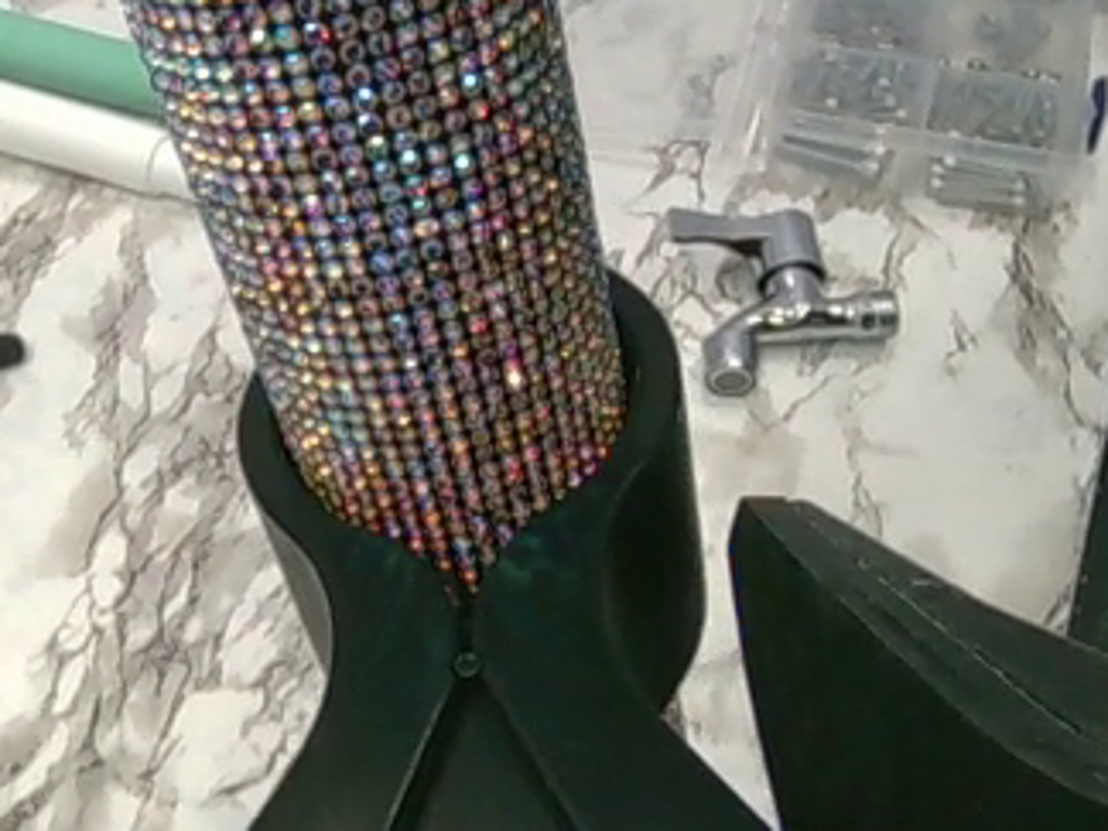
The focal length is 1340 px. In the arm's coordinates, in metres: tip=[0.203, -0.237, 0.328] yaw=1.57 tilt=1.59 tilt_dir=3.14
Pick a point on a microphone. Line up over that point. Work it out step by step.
Microphone: pixel (350, 148)
Spot straight below the gripper: (352, 537)
Gap right in the image ≈ 0.007 m
Gap up in the image ≈ 0.003 m
Image right, in the arm's axes = (cos(yaw), sin(yaw)) = (cos(1.57), sin(1.57)) = (0.001, 1.000)
Image up, in the arm's axes = (-sin(yaw), cos(yaw)) = (-1.000, 0.001)
Move = gap right × image right + gap up × image up = 0.007 × (0.001, 1.000) + 0.003 × (-1.000, 0.001) = (-0.003, 0.007) m
Target = tip + move = (0.203, -0.237) + (-0.003, 0.007) = (0.200, -0.230) m
Distance to move = √((-0.003)² + 0.007²) = 0.008 m
Lined up before the move (within 0.02 m)? 0.008 < 0.02, so yes
